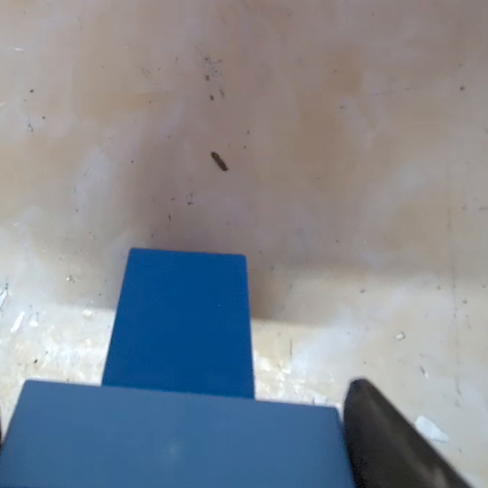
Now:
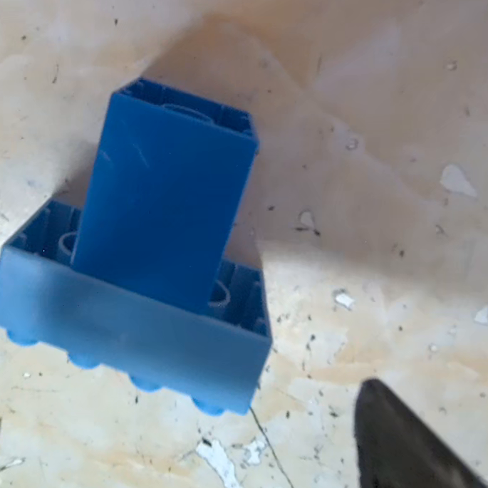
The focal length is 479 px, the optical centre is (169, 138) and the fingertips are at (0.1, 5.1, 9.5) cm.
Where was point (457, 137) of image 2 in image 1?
[420, 393]
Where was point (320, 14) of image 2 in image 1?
[283, 310]
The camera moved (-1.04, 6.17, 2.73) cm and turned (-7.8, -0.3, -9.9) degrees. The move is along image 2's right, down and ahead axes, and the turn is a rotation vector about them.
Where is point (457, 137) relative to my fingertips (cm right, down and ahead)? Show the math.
Match in image 1: (420, 393)
Lens distortion: small, but non-square pixels can throw off triangulation
Depth ≈ 12.2 cm
Right of the camera = (x − centre x) × depth ÷ focal length = (457 − 169) × 12.2 ÷ 479 = 7.3 cm
Down from the camera = (y − centre y) × depth ÷ focal length = (137 − 138) × 12.2 ÷ 479 = 0.0 cm
From the fingertips = (right, down, depth) − fingertips = (7.3, 0.0, 12.2) − (0.1, 5.1, 9.5) = (7.2, -5.1, 2.7) cm
Between the fingers? no
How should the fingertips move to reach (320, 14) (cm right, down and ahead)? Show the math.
Match in image 1: (283, 310)
Lens distortion: small, but non-square pixels can throw off triangulation
Depth ≈ 12.0 cm
Right of the camera ≈ 3.8 cm
Down from the camera ≈ -2.9 cm
From the fingertips = (right, down, depth) − fingertips = (3.8, -2.9, 12.0) − (0.1, 5.1, 9.5) = (3.7, -8.0, 2.5) cm
Between the fingers? no
